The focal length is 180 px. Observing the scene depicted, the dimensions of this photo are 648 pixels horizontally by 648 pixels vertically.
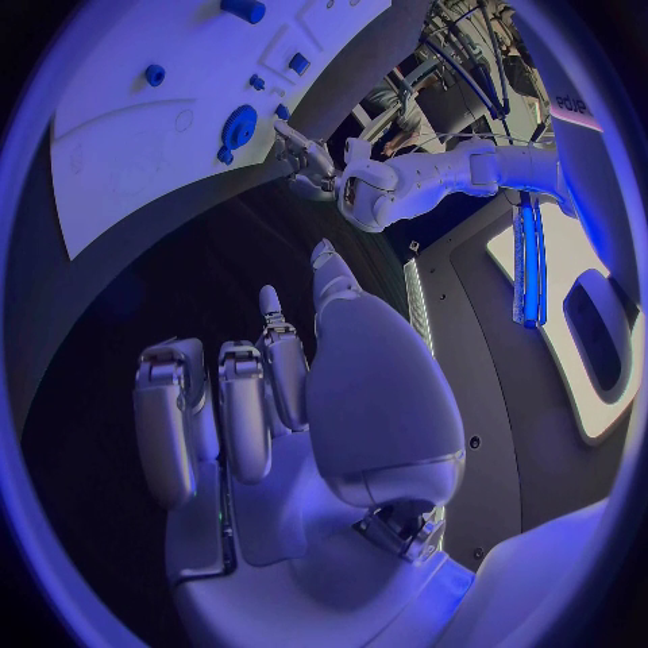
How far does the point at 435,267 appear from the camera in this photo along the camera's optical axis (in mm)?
2247

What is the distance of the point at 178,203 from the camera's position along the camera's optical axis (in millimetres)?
220

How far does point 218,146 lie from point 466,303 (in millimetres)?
2228

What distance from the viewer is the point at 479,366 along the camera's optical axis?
3.929ft

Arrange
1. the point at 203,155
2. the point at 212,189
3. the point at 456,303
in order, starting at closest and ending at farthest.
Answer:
the point at 203,155, the point at 212,189, the point at 456,303

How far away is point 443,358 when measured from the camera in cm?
151.9

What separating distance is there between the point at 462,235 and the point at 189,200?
123.37 inches

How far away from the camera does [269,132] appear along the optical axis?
0.279 m

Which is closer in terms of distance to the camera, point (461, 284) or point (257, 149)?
point (257, 149)

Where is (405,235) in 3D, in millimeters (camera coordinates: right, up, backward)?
(1395, 1130, -2608)

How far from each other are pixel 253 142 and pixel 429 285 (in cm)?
249.3

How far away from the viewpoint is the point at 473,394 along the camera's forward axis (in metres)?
1.140

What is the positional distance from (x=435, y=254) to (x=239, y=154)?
293.1 centimetres

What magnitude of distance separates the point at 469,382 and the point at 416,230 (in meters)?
2.088

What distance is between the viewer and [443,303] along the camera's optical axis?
1.843 m

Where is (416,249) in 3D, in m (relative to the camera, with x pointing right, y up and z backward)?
(1.605, 0.978, -2.652)

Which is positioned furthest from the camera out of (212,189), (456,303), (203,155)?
(456,303)

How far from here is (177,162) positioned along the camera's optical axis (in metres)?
0.154

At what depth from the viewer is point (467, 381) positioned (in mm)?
1229

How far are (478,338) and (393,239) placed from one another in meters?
1.836

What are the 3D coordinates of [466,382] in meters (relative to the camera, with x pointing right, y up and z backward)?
(1.269, -0.409, -1.232)
